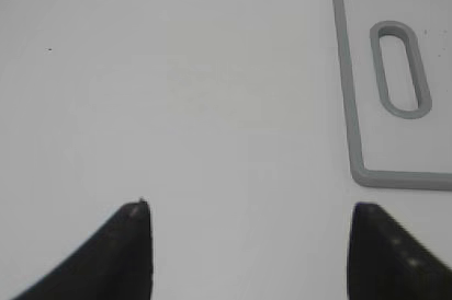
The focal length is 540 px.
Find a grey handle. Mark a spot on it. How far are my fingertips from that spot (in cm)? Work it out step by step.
Where the fingertips would meet: at (249, 246), depth: about 12.0 cm
Grey handle: at (394, 29), depth: about 48.4 cm
Forward = object depth - fingertip depth = 48.4 - 12.0 = 36.4 cm
Right of the fingertips: about 13.7 cm
Down from the fingertips: about -9.7 cm
Distance = sqrt(forward^2 + right^2 + down^2) = sqrt(36.4^2 + 13.7^2 + (-9.7)^2) = 40.1 cm
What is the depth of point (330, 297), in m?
0.34
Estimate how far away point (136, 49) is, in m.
0.48
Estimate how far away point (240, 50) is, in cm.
47.6
